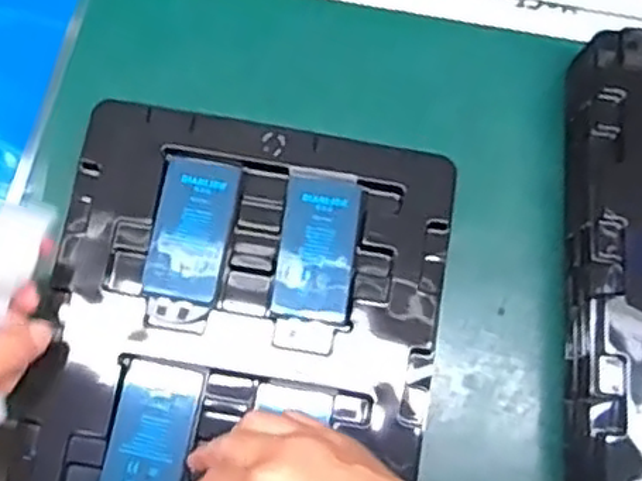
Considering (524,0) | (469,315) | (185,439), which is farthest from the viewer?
(524,0)

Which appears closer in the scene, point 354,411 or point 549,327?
point 354,411

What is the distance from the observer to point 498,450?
0.476m

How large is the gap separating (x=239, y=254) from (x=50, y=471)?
158 millimetres

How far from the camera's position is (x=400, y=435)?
17.69 inches

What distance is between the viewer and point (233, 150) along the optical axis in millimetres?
486

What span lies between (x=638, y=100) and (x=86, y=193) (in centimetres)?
32.2

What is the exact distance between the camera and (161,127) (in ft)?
1.598

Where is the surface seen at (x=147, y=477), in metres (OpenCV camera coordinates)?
(-0.095, 0.130, 0.440)

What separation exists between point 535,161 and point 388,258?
11.9 cm

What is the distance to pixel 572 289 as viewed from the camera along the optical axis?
18.74 inches

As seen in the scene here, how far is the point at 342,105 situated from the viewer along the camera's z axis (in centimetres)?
53.2

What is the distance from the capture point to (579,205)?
0.490 m

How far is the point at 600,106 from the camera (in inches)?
18.88

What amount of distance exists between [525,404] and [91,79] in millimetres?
332

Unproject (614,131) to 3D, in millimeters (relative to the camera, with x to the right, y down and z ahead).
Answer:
(167, -61, 474)

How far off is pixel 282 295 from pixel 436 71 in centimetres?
17.4

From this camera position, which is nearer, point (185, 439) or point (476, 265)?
point (185, 439)

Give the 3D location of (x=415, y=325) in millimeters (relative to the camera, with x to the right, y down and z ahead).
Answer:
(54, 48, 466)

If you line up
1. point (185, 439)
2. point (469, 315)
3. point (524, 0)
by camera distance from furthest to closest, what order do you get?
point (524, 0), point (469, 315), point (185, 439)

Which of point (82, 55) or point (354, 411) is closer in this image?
point (354, 411)

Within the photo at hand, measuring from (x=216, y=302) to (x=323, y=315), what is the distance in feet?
0.203

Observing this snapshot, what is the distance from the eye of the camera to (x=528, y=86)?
1.702ft
